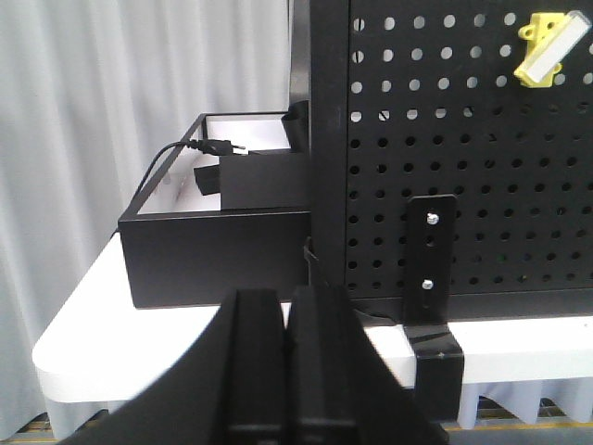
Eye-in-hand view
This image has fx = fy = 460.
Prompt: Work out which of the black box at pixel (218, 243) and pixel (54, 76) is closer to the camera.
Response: black box at pixel (218, 243)

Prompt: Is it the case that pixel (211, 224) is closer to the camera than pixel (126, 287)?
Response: yes

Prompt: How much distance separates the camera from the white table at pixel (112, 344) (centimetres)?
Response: 30.6

